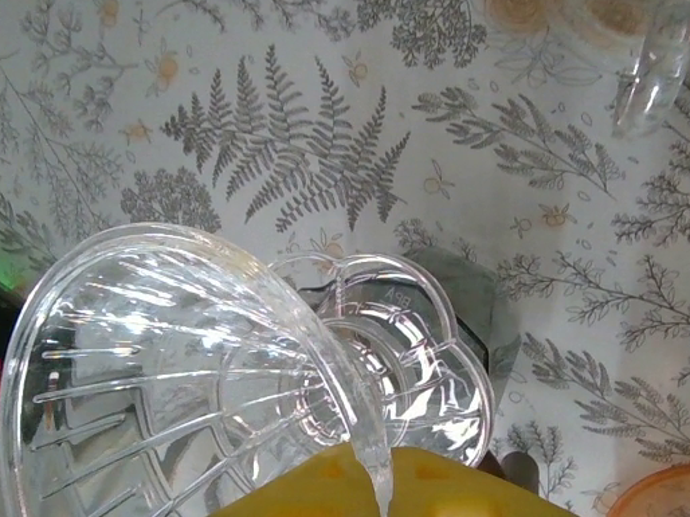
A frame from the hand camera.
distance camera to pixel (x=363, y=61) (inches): 11.2
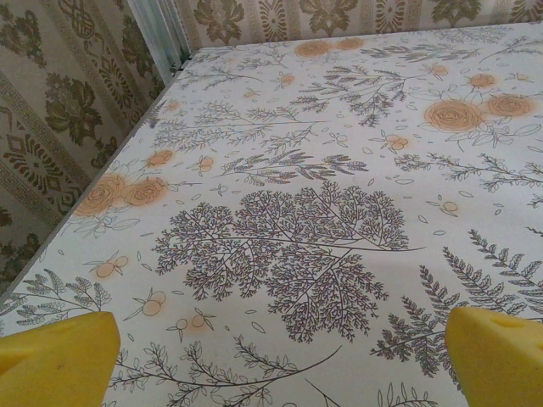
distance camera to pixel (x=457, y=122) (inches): 9.6
